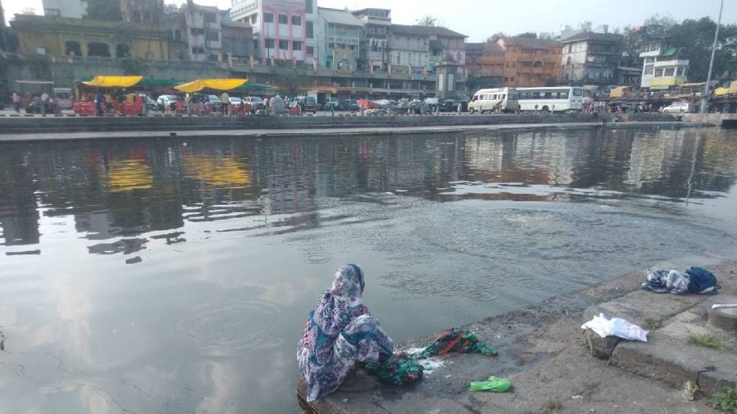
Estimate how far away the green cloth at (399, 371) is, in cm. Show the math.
Opposite edges: (369, 373), (423, 366)
Actual span ≈ 37.8 cm
Span in the image = √((423 - 369)² + (373 - 366)²) = 54 px
Focal length ≈ 470 px
Depth = focal length · actual span / span in the image = 470 · 37.8 / 54 = 329.0 cm
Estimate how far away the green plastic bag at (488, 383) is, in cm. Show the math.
Opposite edges: (470, 383), (512, 385)
Actual span ≈ 28.1 cm
Span in the image = √((512 - 470)² + (385 - 383)²) = 42 px
Depth = focal length · actual span / span in the image = 470 · 28.1 / 42 = 314.5 cm
